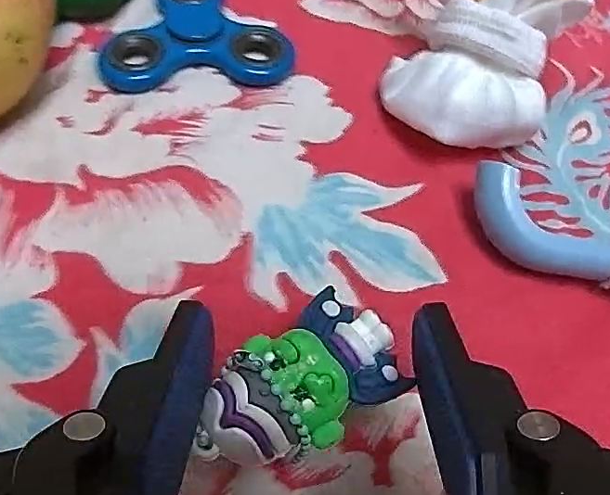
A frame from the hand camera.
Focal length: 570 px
(1) Is the spot at column 320, row 170 nearer than 10 cm to the camera or not?
1. No
2. Yes
Solution: 1
(2) From where this photo was taken, how far away is the spot at column 565, row 116?
1. 4.8 cm
2. 21.8 cm
3. 10.2 cm
Solution: 2
(3) Please tell me the depth of the spot at column 220, row 14 as seen from the camera.
1. 31.2 cm
2. 20.8 cm
3. 46.7 cm
4. 13.9 cm
Solution: 2
(4) The spot at column 364, row 274 is how far from the camera?
1. 16.8 cm
2. 11.8 cm
3. 8.3 cm
Solution: 1
(5) How far back from the lens is the spot at column 253, row 375?
1. 22.6 cm
2. 11.6 cm
3. 5.9 cm
4. 3.0 cm
Solution: 2
(6) Find the distance between the spot at column 91, row 462 and the camera.
1. 30.5 cm
2. 61.5 cm
3. 15.2 cm
4. 7.5 cm
Solution: 4
